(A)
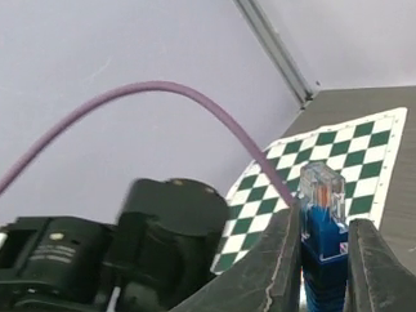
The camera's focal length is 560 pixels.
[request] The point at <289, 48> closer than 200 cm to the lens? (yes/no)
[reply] yes
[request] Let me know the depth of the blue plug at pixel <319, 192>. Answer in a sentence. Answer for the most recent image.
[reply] From the lens, the blue plug at pixel <319, 192> is about 13.6 cm away.
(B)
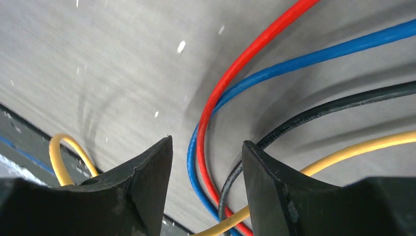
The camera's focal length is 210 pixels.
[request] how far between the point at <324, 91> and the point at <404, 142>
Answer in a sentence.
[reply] The direct distance between the point at <324, 91> and the point at <404, 142> works out to 5.2 cm.
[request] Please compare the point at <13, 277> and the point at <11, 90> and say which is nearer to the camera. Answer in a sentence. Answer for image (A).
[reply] Of the point at <13, 277> and the point at <11, 90>, the shallower in depth is the point at <13, 277>.
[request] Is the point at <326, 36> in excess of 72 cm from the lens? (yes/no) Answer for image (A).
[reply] yes
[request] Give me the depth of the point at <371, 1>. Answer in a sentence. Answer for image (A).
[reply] The camera sees the point at <371, 1> at a depth of 88.6 cm.
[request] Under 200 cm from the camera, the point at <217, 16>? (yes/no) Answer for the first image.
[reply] yes
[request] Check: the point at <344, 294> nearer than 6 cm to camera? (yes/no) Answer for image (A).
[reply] no
